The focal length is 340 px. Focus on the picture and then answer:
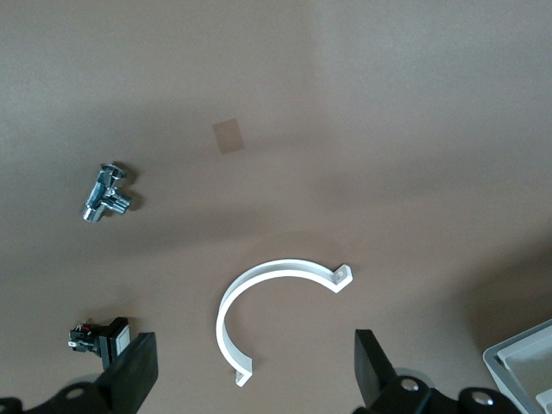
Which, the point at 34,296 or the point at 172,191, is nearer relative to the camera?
the point at 172,191

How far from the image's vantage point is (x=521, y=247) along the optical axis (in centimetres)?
39.1

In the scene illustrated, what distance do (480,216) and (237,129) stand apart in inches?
11.18

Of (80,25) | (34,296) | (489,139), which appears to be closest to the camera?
(80,25)

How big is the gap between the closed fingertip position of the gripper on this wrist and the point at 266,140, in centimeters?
20.7

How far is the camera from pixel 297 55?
299 millimetres

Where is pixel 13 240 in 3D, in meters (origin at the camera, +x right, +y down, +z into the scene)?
(-0.274, 0.030, 0.342)

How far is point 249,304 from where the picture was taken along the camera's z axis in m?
0.391

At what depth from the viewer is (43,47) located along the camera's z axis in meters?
0.283

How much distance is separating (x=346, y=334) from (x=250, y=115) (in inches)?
11.34

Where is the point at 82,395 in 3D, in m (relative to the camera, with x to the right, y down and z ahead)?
(-0.061, 0.057, 0.102)

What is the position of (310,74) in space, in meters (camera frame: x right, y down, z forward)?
(0.029, -0.125, 0.306)

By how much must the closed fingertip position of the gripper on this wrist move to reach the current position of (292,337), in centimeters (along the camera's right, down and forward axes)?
(2.8, 9.5, 24.9)

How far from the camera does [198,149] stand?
1.060ft

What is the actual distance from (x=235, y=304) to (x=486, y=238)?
0.986ft

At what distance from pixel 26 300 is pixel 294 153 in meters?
0.337

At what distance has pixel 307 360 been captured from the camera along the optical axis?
0.429 m

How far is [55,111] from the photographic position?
302 millimetres

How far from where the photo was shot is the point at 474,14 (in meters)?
0.298

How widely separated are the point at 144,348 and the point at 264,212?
22.5 cm

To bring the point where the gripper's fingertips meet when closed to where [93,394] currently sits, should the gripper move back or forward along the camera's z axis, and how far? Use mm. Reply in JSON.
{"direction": "back", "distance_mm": 62}

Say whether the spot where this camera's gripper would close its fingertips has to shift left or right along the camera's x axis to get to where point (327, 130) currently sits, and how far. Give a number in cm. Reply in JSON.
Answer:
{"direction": "right", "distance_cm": 5.8}

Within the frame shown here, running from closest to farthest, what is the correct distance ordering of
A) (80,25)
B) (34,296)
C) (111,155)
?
(80,25) → (111,155) → (34,296)

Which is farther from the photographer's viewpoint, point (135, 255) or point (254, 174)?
point (135, 255)

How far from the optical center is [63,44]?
283 mm

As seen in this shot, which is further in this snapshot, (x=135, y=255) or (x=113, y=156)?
(x=135, y=255)

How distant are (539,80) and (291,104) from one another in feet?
0.800
